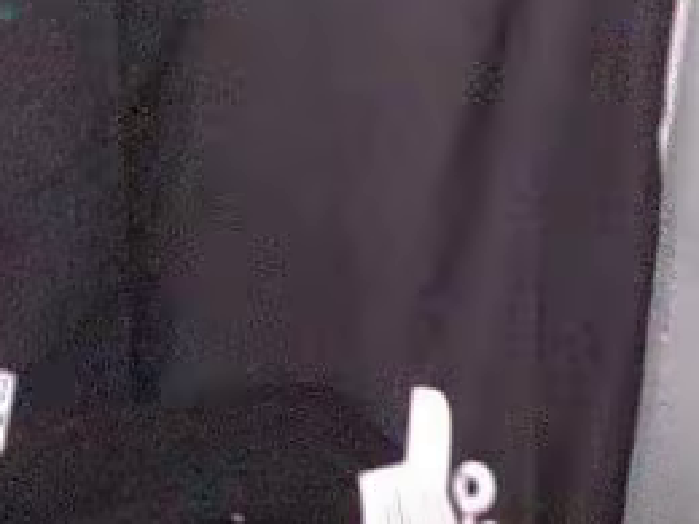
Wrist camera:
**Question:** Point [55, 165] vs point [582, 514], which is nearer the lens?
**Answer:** point [55, 165]

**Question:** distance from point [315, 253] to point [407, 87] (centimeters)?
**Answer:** about 17.3 cm

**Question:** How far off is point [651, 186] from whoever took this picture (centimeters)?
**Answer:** about 98.3 cm

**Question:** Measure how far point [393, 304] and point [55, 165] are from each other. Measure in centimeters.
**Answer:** about 33.6 cm

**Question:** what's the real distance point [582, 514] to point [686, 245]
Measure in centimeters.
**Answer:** about 30.8 cm

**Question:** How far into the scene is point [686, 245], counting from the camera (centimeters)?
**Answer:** about 98.6 cm

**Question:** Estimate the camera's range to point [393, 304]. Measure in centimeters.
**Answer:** about 102.2 cm

